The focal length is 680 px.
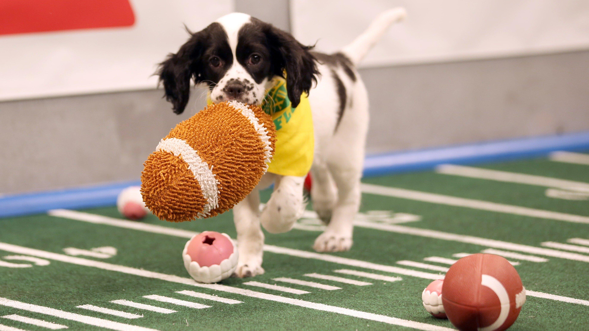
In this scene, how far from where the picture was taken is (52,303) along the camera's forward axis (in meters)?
2.61

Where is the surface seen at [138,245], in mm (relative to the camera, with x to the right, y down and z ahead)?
(-836, 428, 3627)

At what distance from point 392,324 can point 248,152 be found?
0.79 m

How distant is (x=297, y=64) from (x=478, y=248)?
4.42ft

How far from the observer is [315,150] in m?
3.20

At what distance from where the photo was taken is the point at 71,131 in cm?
506

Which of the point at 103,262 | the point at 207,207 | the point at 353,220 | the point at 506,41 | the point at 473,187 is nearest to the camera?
the point at 207,207

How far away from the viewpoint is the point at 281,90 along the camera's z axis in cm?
285

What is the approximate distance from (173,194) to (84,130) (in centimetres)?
304

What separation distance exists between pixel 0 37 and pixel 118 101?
0.92m

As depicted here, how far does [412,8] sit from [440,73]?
2.09ft

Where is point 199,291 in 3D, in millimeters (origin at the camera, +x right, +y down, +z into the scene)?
(-384, 508, 2730)

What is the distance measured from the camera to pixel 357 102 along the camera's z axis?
3.51m

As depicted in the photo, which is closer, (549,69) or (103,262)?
(103,262)

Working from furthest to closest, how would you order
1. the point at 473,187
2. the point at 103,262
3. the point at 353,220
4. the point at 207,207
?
the point at 473,187, the point at 353,220, the point at 103,262, the point at 207,207

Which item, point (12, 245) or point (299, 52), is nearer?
point (299, 52)

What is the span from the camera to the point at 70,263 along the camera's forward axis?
129 inches

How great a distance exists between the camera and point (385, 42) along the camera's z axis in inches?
223

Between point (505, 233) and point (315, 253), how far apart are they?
1043 millimetres

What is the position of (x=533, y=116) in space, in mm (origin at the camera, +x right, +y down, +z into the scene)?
(2242, -464, 6340)

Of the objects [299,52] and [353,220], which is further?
[353,220]

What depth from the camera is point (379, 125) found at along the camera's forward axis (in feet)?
19.4

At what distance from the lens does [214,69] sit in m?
2.70
